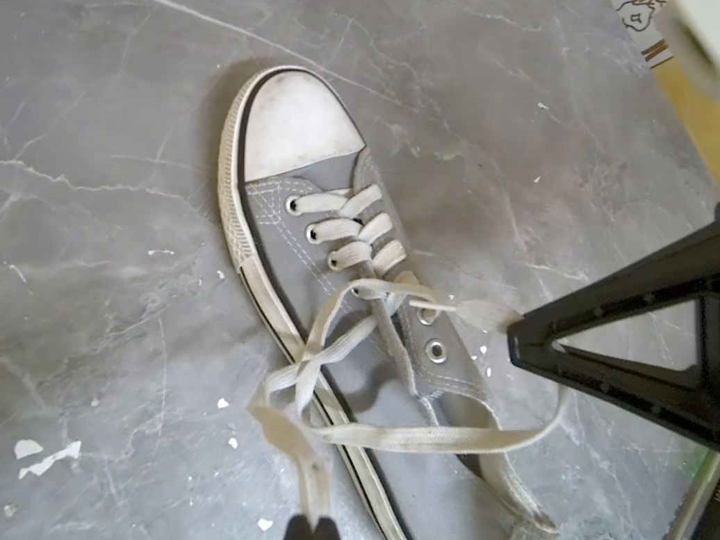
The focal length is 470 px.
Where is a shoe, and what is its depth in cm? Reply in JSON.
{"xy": [390, 386], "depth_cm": 22.2}
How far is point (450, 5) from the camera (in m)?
0.363
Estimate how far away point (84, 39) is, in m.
0.240
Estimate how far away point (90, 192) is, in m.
0.224
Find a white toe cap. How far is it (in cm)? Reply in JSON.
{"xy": [302, 131], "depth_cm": 22.8}
